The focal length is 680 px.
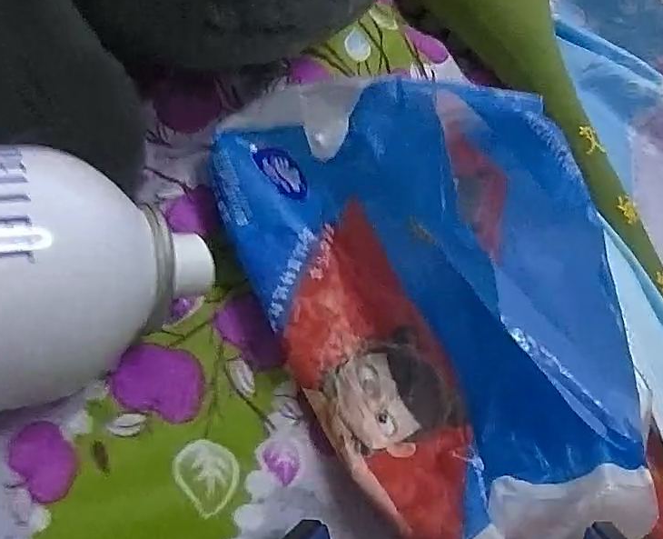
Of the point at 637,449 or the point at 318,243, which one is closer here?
the point at 637,449

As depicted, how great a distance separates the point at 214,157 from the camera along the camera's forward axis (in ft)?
0.634

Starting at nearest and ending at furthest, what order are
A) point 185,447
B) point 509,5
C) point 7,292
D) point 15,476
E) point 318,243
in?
1. point 7,292
2. point 15,476
3. point 185,447
4. point 318,243
5. point 509,5

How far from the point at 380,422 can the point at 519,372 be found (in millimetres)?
38

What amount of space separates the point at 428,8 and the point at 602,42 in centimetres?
12.6

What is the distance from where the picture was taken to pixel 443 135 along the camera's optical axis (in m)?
0.181

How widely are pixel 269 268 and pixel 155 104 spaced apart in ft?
0.221

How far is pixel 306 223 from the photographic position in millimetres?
190

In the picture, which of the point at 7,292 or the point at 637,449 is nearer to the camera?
the point at 7,292

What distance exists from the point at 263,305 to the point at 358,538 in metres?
0.067

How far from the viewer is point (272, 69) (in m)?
0.233

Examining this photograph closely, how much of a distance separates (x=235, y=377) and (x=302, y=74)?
0.117m

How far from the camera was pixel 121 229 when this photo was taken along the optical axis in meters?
0.147

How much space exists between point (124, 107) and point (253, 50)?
0.141 ft

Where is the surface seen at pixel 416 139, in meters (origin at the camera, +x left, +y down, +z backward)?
(-0.022, -0.035, -0.182)

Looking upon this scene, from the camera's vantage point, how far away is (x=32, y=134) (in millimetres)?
159

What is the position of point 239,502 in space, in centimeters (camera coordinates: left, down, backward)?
(2.5, 5.8, -16.5)

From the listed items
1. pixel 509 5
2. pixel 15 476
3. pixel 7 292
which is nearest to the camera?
pixel 7 292

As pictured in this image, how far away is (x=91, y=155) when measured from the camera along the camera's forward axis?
0.548 feet

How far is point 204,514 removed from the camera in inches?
6.33

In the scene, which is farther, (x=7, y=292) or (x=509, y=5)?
(x=509, y=5)

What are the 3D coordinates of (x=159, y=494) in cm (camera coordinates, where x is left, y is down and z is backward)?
(4.5, 5.4, -16.0)

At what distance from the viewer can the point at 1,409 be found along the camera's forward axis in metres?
0.143
